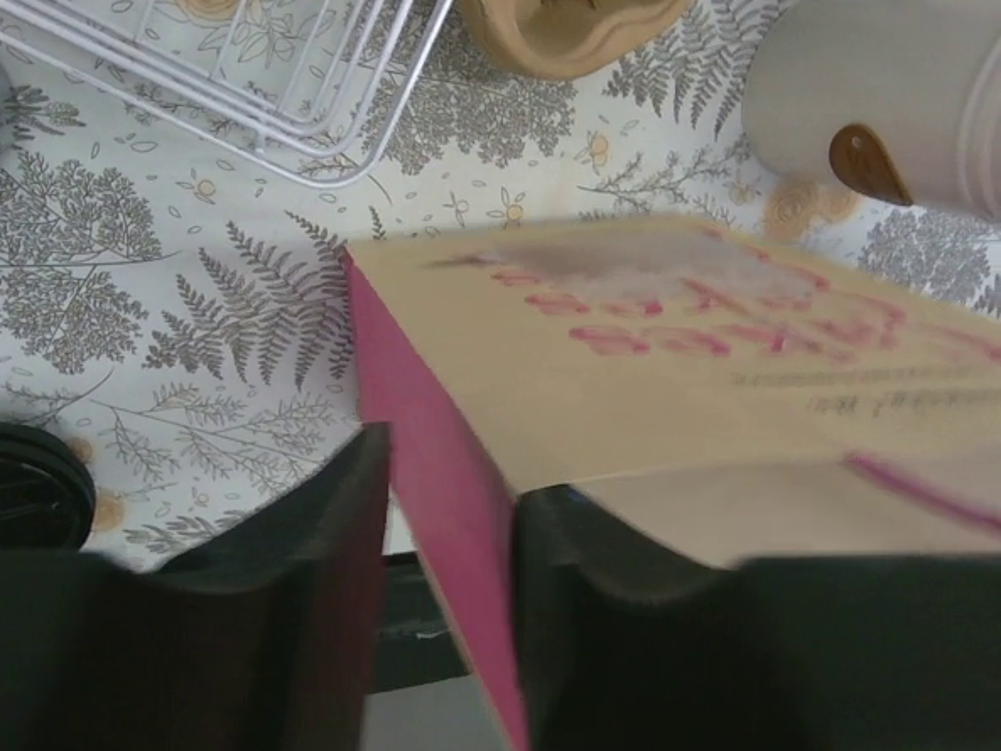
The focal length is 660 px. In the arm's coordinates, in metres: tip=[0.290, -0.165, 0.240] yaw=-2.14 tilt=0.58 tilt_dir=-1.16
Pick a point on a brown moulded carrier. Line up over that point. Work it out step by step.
Brown moulded carrier: at (552, 12)
Going straight down, the gripper lands at: (299, 236)
Error right in the image ≈ 0.115 m
Error up in the image ≈ 0.104 m
Image right, in the arm's axes = (cos(yaw), sin(yaw)) = (cos(-2.14), sin(-2.14)) = (-0.539, -0.842)
Image up, in the arm's axes = (-sin(yaw), cos(yaw)) = (0.842, -0.539)
Move = error right × image right + error up × image up = 0.115 × (-0.539, -0.842) + 0.104 × (0.842, -0.539) = (0.026, -0.153) m
Target = tip + move = (0.290, -0.165) + (0.026, -0.153) = (0.316, -0.318) m
Distance to move = √(0.026² + (-0.153)²) = 0.155 m
Lined up before the move (within 0.02 m)? 0.155 ≥ 0.02, so no
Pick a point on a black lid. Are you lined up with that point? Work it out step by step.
Black lid: at (5, 485)
Going straight down, the gripper lands at: (299, 236)
Error right in the image ≈ -0.152 m
Error up in the image ≈ -0.102 m
Image right, in the arm's axes = (cos(yaw), sin(yaw)) = (cos(-2.14), sin(-2.14)) = (-0.539, -0.842)
Image up, in the arm's axes = (-sin(yaw), cos(yaw)) = (0.842, -0.539)
Move = error right × image right + error up × image up = -0.152 × (-0.539, -0.842) + (-0.102) × (0.842, -0.539) = (-0.004, 0.183) m
Target = tip + move = (0.290, -0.165) + (-0.004, 0.183) = (0.286, 0.018) m
Distance to move = √((-0.004)² + 0.183²) = 0.183 m
Lined up (within 0.02 m)? 0.183 ≥ 0.02, so no
